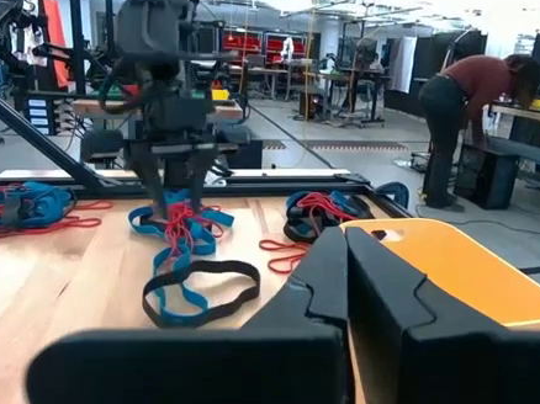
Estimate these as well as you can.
What's the distance from my viewpoint to the yellow rounded plastic tub near (461, 265)? approximately 44.7 cm
From the gripper's perspective, how far above or below its aim is the yellow rounded plastic tub near (461, 265)? down 18.9 cm
Must the jaws be moved left so they line up with the yellow rounded plastic tub near (461, 265)? Return a boolean. false
